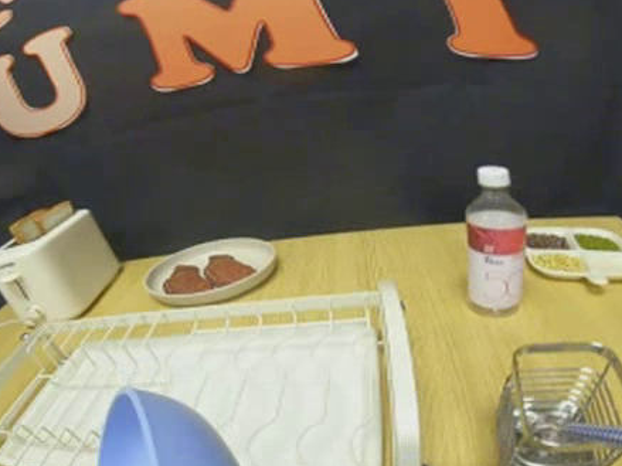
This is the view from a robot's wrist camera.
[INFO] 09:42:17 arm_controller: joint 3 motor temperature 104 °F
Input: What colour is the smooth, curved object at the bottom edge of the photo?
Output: Blue
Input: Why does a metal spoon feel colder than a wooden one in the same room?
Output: Metal conducts heat away from your hand faster than wood does.
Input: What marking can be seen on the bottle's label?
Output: The label has a red band above a pale area with a large number on it.
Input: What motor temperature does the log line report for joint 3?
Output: 104 °F
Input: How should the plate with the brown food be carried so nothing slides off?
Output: Keep it level and move slowly
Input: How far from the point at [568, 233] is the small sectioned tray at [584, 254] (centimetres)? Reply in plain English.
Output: It's about 5.9 cm.
